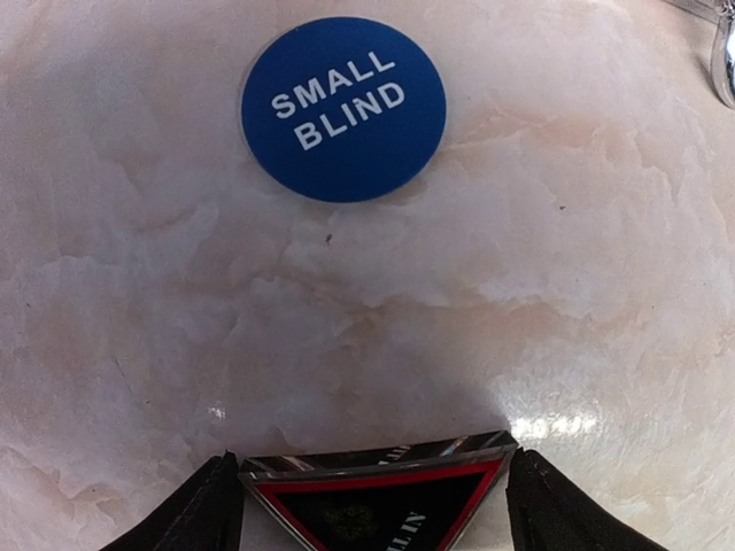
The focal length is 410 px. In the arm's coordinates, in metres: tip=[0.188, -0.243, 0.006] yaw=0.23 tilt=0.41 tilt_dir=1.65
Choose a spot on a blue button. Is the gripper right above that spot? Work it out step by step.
Blue button: pixel (346, 100)
Where the gripper would land: (373, 476)
Error right in the image ≈ -0.004 m
Error up in the image ≈ 0.091 m
Image right, in the arm's axes = (cos(yaw), sin(yaw)) = (cos(0.23), sin(0.23)) = (0.974, 0.228)
Image up, in the arm's axes = (-sin(yaw), cos(yaw)) = (-0.228, 0.974)
Move = error right * image right + error up * image up = -0.004 * (0.974, 0.228) + 0.091 * (-0.228, 0.974) = (-0.025, 0.088) m
Target = tip + move = (0.188, -0.243) + (-0.025, 0.088) = (0.163, -0.155) m
Length of the move = sqrt((-0.025)^2 + 0.088^2) = 0.091 m
Lined up (within 0.02 m)? 0.091 >= 0.02, so no
